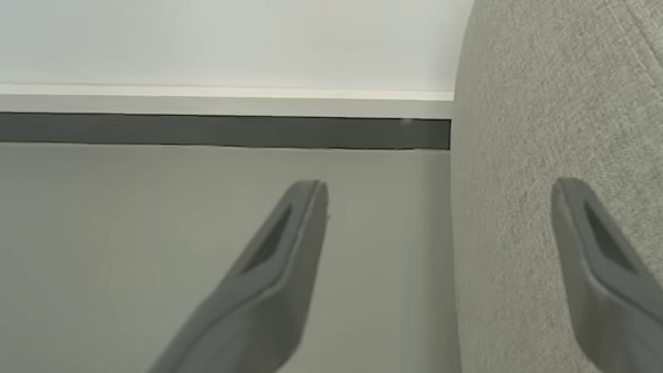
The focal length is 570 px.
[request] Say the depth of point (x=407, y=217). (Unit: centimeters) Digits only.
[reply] 51.1
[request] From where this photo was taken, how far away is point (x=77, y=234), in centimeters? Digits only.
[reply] 53.0
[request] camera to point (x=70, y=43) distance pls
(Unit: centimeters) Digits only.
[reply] 54.2
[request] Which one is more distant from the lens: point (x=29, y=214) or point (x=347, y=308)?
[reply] point (x=29, y=214)
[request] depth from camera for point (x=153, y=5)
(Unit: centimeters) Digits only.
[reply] 50.3
